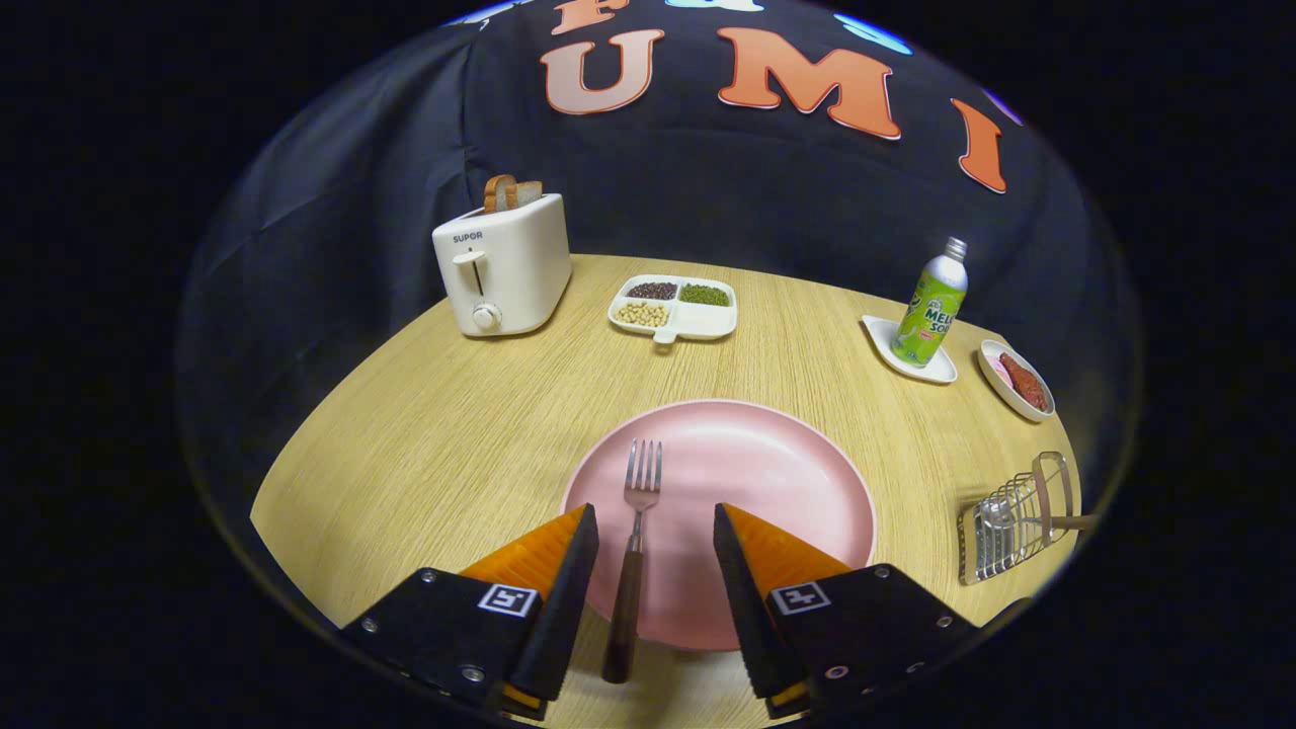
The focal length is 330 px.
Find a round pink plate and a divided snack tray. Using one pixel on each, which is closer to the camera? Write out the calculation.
Round pink plate: pixel (749, 459), depth ≈ 23.8 cm
Divided snack tray: pixel (695, 320), depth ≈ 38.8 cm
Compare the depths: 23.8 < 38.8
Closer to the camera: round pink plate
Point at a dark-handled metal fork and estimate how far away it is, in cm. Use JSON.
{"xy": [641, 477], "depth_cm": 22.2}
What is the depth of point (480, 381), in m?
0.31
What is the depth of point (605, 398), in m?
0.30
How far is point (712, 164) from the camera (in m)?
0.48
